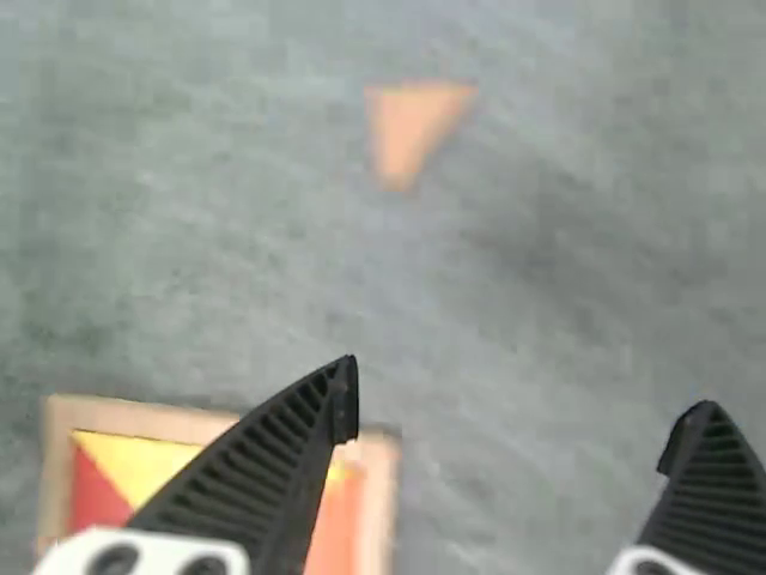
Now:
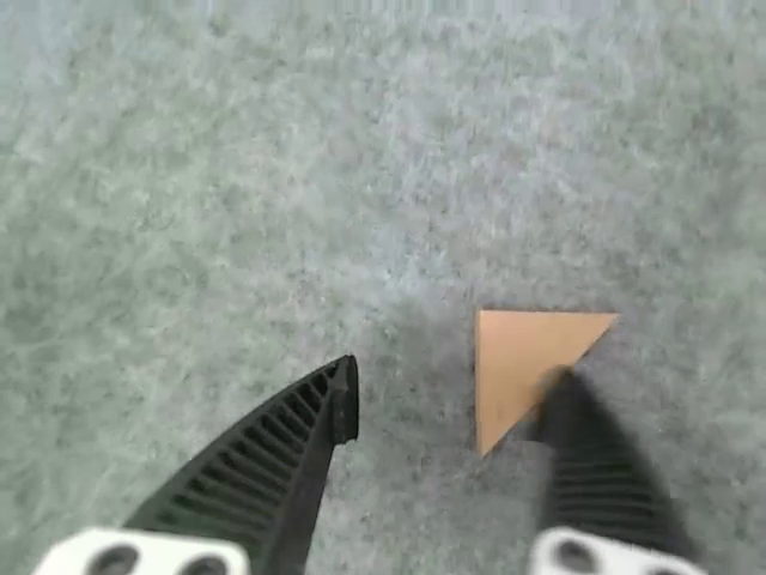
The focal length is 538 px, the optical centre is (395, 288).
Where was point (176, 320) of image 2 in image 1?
[170, 135]
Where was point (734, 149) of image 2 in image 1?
out of view
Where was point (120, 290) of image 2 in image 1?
[127, 119]
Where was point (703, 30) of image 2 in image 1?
out of view
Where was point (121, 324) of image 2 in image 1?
[133, 143]
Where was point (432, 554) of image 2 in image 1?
[367, 268]
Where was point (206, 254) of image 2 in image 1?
[182, 86]
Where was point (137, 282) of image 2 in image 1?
[138, 112]
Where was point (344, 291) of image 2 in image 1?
[284, 100]
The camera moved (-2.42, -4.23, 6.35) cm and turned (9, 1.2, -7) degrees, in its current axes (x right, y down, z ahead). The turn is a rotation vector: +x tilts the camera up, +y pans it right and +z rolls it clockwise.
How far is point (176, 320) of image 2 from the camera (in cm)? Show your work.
Match in image 1: (170, 135)
Lens distortion: small
With the camera's turn undone = (170, 135) rotated by (-9, -1.2, 7) degrees = (180, 196)
Parallax in y = 196 - 320 = -124 px
Pixels from centre = 196 - 288 = -92 px
Depth = (focal length * move down - pixels from centre * move ahead) / parallax = (538 * (-4.23) - (-92) * 6.35) / (-124) = (-2275.74 - (-584.2)) / (-124) = -1691.54 / (-124) = 13.6 cm
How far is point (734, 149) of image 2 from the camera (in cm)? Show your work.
Match in image 1: out of view, so can't triangulate
Depth by eye ~ 14.6 cm
